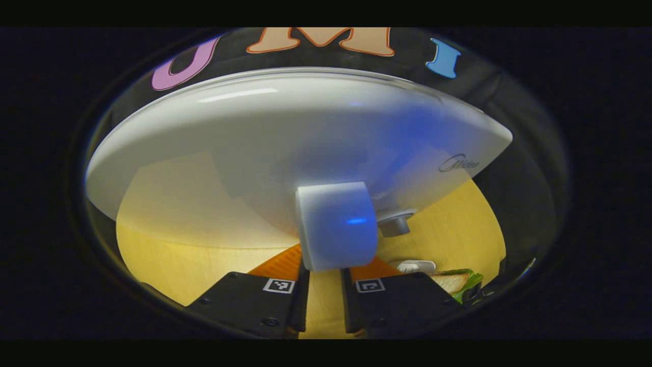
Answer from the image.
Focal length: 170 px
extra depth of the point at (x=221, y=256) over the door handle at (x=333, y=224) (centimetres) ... 14
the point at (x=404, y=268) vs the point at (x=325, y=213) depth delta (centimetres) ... 13
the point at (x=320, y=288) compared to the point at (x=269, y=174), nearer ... point at (x=269, y=174)
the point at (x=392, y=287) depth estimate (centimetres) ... 6
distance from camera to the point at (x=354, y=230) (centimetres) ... 6
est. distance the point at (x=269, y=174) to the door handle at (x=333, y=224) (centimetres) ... 3
